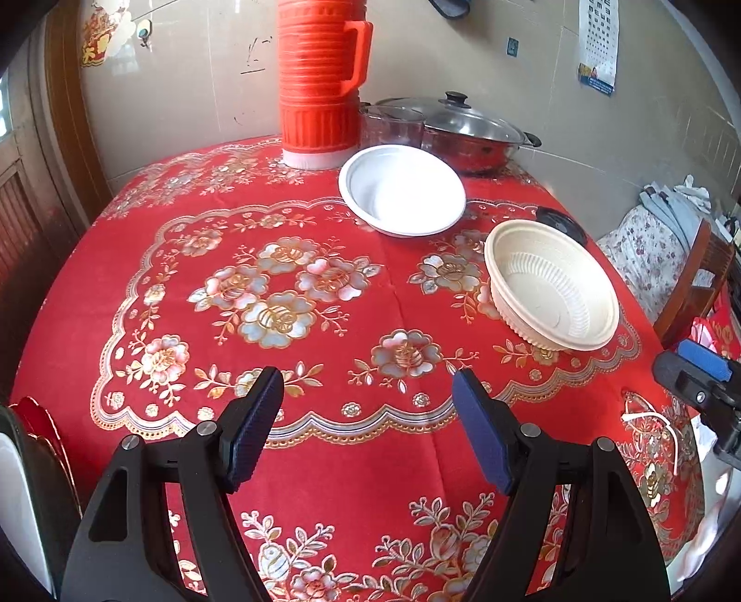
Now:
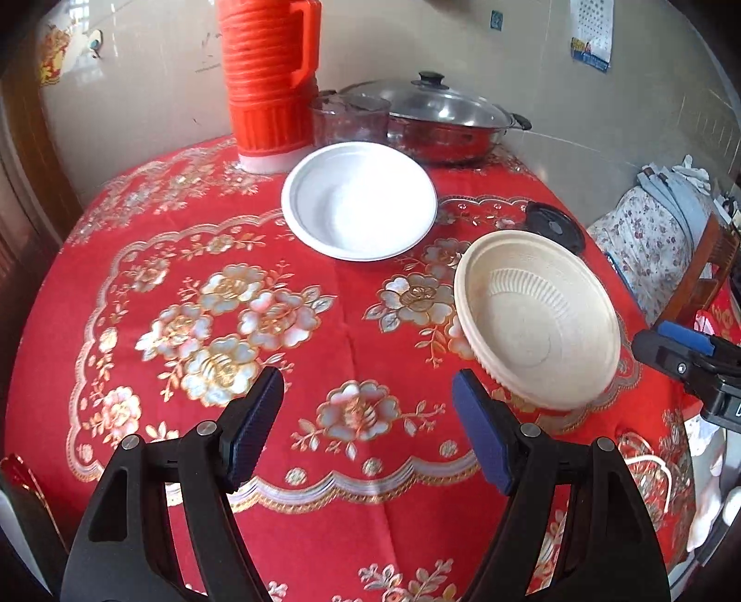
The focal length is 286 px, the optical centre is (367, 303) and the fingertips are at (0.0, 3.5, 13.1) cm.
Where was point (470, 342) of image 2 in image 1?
[497, 305]
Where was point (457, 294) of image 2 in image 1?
[489, 261]
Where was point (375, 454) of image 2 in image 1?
[423, 390]
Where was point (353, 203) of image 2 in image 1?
[395, 193]
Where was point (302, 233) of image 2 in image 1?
[358, 209]
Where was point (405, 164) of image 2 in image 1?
[438, 165]
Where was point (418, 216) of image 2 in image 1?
[450, 206]
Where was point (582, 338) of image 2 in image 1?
[587, 314]
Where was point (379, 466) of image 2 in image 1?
[427, 400]
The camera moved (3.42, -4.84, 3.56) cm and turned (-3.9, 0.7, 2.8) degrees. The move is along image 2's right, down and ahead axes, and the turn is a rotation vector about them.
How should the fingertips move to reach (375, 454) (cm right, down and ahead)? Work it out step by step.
In image 1: (423, 390)
Lens distortion: too large to triangulate
Depth ≈ 16.0 cm
Right of the camera ≈ 0.5 cm
Down from the camera ≈ 9.4 cm
From the fingertips = (right, down, depth) − fingertips = (0.5, 9.4, 16.0) − (0.0, 3.5, 13.1) = (0.5, 5.9, 2.9) cm
Between the fingers? no
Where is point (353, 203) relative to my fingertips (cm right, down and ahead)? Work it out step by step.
In image 1: (395, 193)
Lens distortion: small
Corrected for the turn = (395, 193) rotated by (3.9, -0.7, -2.8) degrees = (386, 169)
Shift in y = 169 − 203 = -34 px
Pixels from centre = 169 − 303 = -134 px
Depth = (focal length × move down − pixels from centre × move ahead) ÷ shift = (286 × (-4.84) − (-134) × 3.56) ÷ (-34) = (-1384.24 − (-477.04)) ÷ (-34) = -907.2 ÷ (-34) = 26.7 cm
Right of the camera ≈ -1.3 cm
Down from the camera ≈ -9.7 cm
From the fingertips = (right, down, depth) − fingertips = (-1.3, -9.7, 26.7) − (0.0, 3.5, 13.1) = (-1.3, -13.2, 13.6) cm
Between the fingers? no
